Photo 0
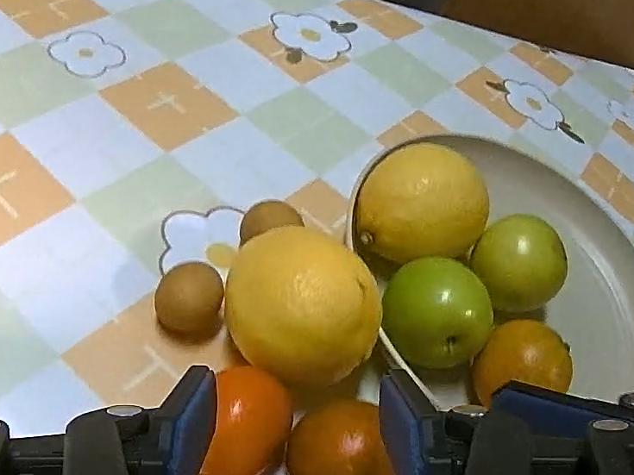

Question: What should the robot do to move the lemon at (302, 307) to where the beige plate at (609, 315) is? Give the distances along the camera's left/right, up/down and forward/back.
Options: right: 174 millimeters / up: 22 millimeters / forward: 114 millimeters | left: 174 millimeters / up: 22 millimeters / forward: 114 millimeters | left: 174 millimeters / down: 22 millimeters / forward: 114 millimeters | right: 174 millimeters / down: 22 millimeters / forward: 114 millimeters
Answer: right: 174 millimeters / down: 22 millimeters / forward: 114 millimeters

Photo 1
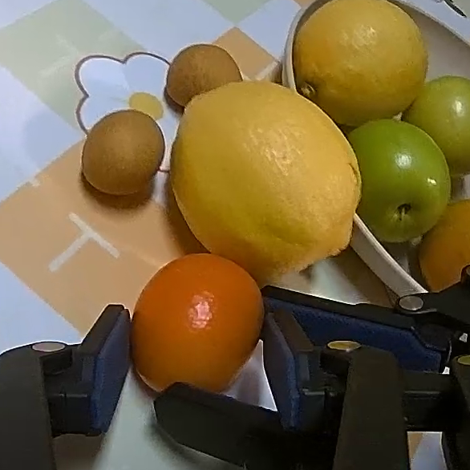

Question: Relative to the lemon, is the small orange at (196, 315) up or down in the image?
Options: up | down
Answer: down

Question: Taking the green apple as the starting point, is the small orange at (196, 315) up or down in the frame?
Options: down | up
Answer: down

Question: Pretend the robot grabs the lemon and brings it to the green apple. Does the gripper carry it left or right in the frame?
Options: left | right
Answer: right

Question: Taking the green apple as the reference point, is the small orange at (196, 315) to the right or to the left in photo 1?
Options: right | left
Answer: left

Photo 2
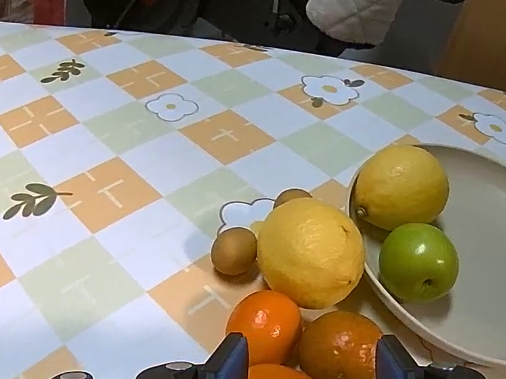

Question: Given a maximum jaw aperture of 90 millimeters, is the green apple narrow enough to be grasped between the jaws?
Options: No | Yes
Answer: Yes

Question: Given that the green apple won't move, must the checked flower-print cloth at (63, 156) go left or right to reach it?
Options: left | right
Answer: right

